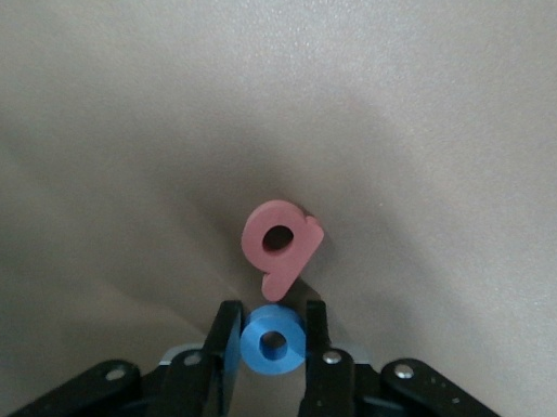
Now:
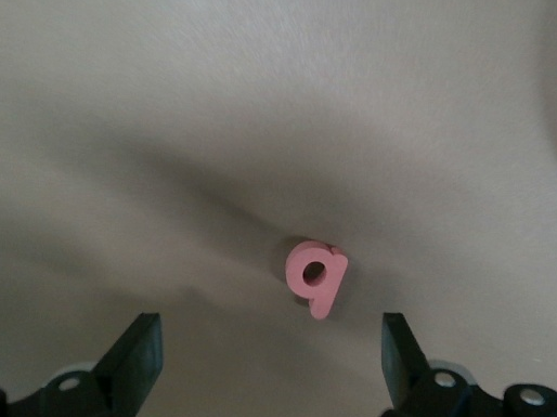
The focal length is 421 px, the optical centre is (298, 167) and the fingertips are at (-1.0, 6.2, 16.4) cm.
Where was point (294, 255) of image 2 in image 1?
[259, 213]
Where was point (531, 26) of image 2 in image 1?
out of view
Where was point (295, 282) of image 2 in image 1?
[251, 246]
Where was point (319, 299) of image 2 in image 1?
[275, 275]
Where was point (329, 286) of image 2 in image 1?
[293, 261]
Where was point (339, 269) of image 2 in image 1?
[311, 242]
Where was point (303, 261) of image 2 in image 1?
[268, 222]
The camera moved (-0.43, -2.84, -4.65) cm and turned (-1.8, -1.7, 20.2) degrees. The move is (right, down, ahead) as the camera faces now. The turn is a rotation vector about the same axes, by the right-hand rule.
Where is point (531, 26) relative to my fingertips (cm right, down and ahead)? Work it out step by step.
In image 1: out of view, so can't triangulate
Depth by eye ≈ 17.9 cm
Right of the camera = (x - centre x) * depth / focal length = (531 - 298) * 17.9 / 421 = 9.9 cm
Down from the camera = (y - centre y) * depth / focal length = (26 - 167) * 17.9 / 421 = -6.0 cm
Offset = (right, down, depth) - fingertips = (9.9, -6.0, 17.9) - (-1.0, 6.2, 16.4) = (10.9, -12.2, 1.5) cm
Would closing now pinch that exact spot? no
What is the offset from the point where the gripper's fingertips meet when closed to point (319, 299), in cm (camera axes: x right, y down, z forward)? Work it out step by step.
In image 1: (275, 275)
Lens distortion: small
Corrected for the turn = (275, 275) rotated by (1.8, 1.7, -20.2) degrees = (323, 260)
Disparity in y = 260 - 299 = -39 px
Pixels from centre = 260 - 167 = 93 px
Depth = (focal length * move down - pixels from centre * move ahead) / disparity = (421 * (-2.84) - 93 * (-4.65)) / (-39) = (-1195.64 - (-432.45)) / (-39) = -763.19 / (-39) = 19.6 cm
Right of the camera = (x - centre x) * depth / focal length = (319 - 298) * 19.6 / 421 = 1.0 cm
Down from the camera = (y - centre y) * depth / focal length = (299 - 167) * 19.6 / 421 = 6.1 cm
Offset = (right, down, depth) - fingertips = (1.0, 6.1, 19.6) - (-1.0, 6.2, 16.4) = (2.0, -0.1, 3.2) cm
Would closing now pinch that exact spot? no
